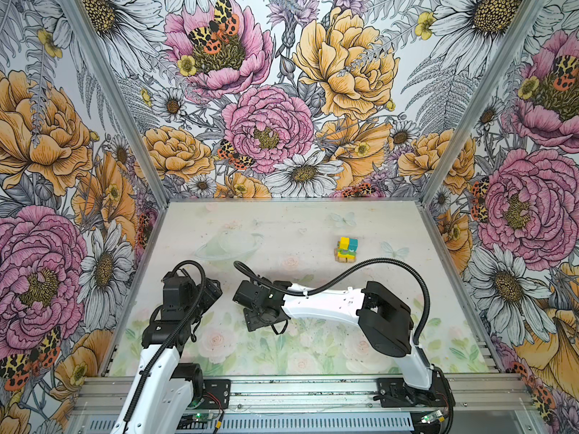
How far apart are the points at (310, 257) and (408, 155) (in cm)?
57.0
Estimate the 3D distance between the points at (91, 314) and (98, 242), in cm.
21.1
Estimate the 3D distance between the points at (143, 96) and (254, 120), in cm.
37.4
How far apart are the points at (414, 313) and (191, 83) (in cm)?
104.5
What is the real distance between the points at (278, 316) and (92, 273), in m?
0.589
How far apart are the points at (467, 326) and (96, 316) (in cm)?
116.1
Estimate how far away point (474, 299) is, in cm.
97.9
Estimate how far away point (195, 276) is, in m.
0.993
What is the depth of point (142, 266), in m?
1.079
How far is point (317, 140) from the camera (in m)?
1.051
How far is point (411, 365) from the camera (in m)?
0.576
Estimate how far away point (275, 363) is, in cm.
81.0
